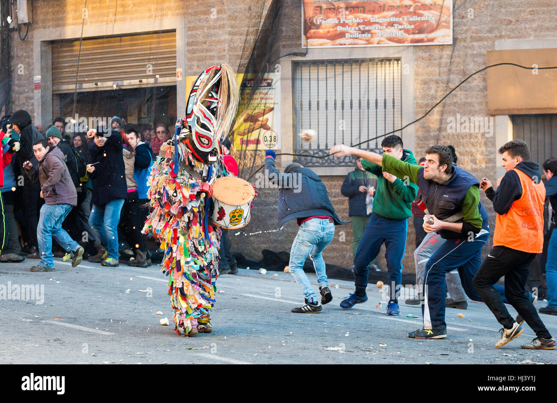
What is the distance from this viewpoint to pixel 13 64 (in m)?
13.3

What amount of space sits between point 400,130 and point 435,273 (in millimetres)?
5534

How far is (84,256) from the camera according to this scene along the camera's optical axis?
10.7m

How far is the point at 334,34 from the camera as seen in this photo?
37.0ft

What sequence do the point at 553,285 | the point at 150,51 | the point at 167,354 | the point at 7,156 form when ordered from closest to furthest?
1. the point at 167,354
2. the point at 553,285
3. the point at 7,156
4. the point at 150,51

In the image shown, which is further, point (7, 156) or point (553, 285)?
point (7, 156)

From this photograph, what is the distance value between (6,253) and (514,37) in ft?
28.0

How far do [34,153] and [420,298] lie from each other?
5977mm

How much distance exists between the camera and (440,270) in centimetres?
597

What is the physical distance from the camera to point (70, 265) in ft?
31.9

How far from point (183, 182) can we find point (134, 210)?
463cm

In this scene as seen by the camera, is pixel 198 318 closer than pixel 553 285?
Yes

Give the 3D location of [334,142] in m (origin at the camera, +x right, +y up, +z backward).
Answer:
(0.96, 1.02, -11.62)

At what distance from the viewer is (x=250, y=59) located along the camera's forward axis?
11328 mm

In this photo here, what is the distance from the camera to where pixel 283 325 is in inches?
252

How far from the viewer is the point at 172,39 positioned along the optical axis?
12.3 metres

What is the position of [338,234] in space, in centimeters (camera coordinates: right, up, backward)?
(101, -56, -1137)

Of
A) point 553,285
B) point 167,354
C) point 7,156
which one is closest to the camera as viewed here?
point 167,354

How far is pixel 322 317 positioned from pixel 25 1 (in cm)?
979

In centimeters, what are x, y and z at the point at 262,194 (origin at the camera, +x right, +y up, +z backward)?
(-28, 12, -1140)

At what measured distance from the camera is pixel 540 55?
10758mm

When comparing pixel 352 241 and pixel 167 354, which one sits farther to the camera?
pixel 352 241

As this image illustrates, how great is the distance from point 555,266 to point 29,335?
5861 mm
